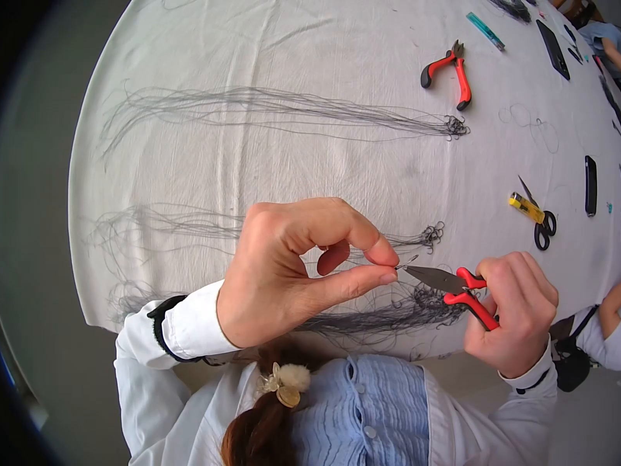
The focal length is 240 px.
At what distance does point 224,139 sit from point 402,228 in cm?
21.5

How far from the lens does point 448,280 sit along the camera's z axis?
12.7cm

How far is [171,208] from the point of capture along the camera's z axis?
0.240 m

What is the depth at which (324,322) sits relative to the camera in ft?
0.840

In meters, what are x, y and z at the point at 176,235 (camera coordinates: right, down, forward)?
(-0.155, 0.002, 0.243)

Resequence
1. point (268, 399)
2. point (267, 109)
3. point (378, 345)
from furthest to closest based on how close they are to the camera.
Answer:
point (378, 345) > point (267, 109) > point (268, 399)

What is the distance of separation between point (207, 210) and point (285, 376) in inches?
7.09

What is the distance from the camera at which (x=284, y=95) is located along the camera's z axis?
0.735 feet

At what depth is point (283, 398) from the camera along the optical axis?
0.153m

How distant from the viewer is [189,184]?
0.236 m

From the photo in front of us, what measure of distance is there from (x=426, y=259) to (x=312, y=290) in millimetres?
183

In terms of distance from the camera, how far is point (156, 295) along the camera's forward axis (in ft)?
0.816

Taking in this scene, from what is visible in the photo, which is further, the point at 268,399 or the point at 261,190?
the point at 261,190

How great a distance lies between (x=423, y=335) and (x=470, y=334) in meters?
0.141

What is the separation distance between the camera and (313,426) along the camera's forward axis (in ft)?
0.449

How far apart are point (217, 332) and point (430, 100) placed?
0.307 m

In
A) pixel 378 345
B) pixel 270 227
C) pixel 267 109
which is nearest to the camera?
pixel 270 227

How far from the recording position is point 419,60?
0.216m

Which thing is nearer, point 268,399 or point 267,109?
point 268,399

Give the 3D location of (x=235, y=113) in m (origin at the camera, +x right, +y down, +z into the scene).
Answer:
(-0.085, -0.127, 0.226)

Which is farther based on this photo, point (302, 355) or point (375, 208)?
point (302, 355)

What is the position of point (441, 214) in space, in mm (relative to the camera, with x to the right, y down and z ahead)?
(149, -22, 244)

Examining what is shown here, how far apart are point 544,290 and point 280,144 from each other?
266 mm
